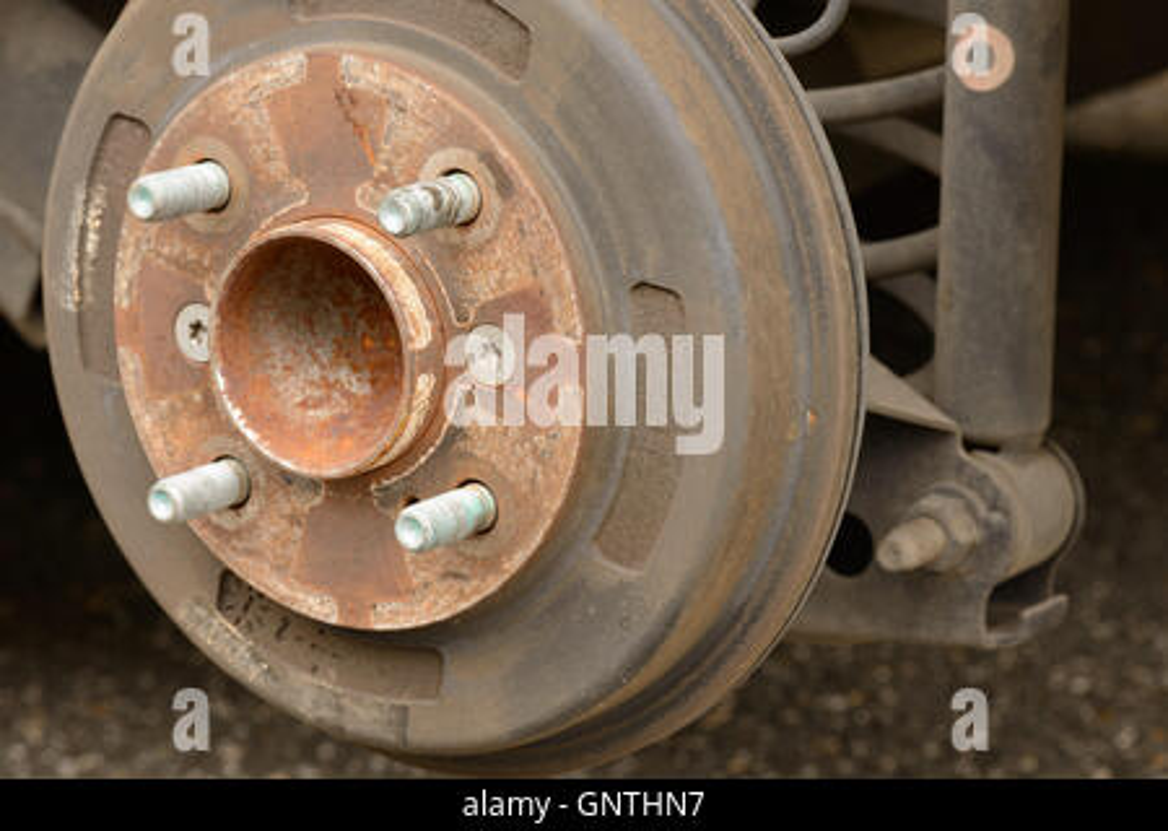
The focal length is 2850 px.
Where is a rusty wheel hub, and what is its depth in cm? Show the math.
Position in the image: (341, 336)
Endpoints: (294, 55), (393, 627)
Apparent span = √((393 − 294)² + (627 − 55)²) = 581 px
Real span ≈ 14.4 cm
Distance from the camera = focal length × real span ÷ apparent span = 2850 × 14.4 ÷ 581 = 70.6 cm
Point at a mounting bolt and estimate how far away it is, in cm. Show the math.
Position in the image: (180, 193)
Endpoints: (131, 203), (229, 180)
Apparent span = √((229 − 131)² + (203 − 180)²) = 101 px
Real span ≈ 2.5 cm
Distance from the camera = focal length × real span ÷ apparent span = 2850 × 2.5 ÷ 101 = 70.5 cm
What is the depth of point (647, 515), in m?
0.702
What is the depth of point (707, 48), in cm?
70.4
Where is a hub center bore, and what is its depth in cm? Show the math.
Position in the image: (325, 349)
Endpoints: (304, 222), (349, 476)
Apparent span = √((349 − 304)² + (476 − 222)²) = 258 px
Real span ≈ 6.4 cm
Distance from the camera = focal length × real span ÷ apparent span = 2850 × 6.4 ÷ 258 = 70.7 cm
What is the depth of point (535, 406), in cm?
68.5
